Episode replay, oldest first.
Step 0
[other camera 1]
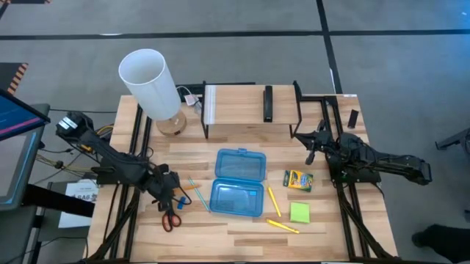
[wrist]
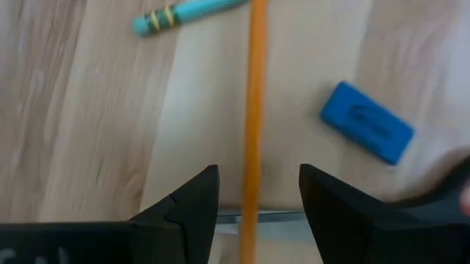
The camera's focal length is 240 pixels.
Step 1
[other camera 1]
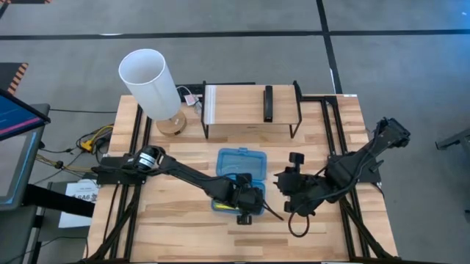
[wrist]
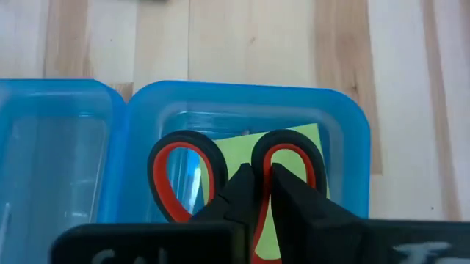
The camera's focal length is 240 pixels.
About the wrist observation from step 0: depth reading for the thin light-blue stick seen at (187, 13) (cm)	10.9
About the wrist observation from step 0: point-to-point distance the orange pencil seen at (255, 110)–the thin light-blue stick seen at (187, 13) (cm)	5.5
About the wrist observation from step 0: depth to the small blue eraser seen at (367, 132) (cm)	11.6
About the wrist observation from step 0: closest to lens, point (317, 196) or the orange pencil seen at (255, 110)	point (317, 196)
